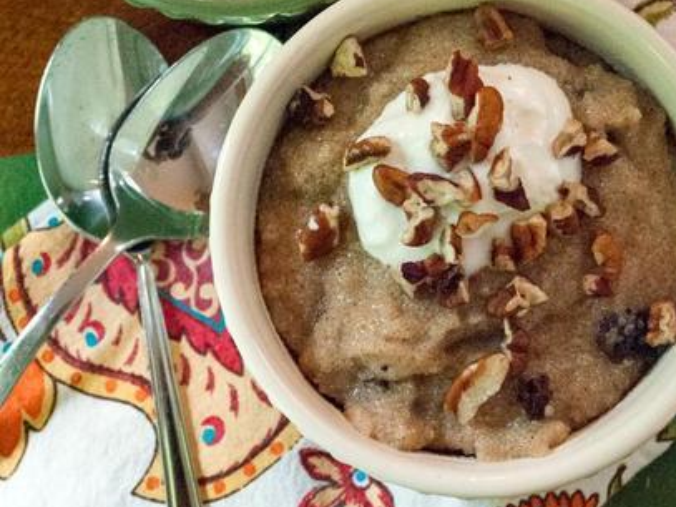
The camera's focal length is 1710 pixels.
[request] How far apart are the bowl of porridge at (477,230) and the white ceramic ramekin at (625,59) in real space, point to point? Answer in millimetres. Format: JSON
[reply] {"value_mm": 50}
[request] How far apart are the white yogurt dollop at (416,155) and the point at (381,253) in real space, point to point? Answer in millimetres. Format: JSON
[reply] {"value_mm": 21}
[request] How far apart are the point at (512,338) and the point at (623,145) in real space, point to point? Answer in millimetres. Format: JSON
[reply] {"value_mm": 45}
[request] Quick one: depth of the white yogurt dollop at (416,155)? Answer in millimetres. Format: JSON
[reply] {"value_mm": 322}
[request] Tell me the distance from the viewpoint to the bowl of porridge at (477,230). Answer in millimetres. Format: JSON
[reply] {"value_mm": 319}
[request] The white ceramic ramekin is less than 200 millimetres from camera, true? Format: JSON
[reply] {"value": false}
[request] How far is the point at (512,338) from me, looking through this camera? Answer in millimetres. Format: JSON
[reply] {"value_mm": 325}
